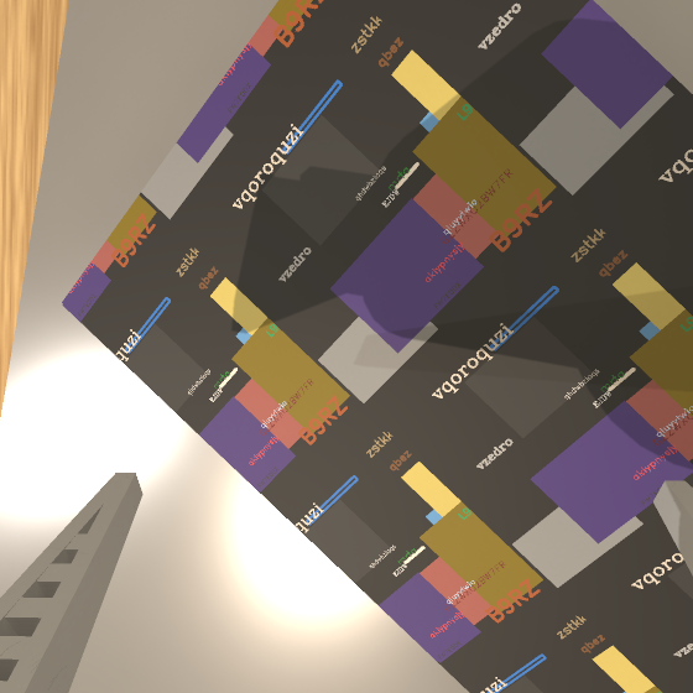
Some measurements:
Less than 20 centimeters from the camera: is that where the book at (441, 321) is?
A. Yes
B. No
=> A.
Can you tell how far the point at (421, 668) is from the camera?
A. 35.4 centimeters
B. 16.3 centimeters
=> B.
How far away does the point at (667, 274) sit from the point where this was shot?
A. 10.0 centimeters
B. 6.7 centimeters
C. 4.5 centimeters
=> A.
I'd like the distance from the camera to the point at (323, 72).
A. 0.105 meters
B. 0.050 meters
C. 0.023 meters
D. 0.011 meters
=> A.
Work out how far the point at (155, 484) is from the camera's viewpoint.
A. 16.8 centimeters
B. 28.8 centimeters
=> A.
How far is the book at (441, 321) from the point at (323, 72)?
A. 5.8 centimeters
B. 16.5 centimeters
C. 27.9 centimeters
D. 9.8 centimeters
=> A.
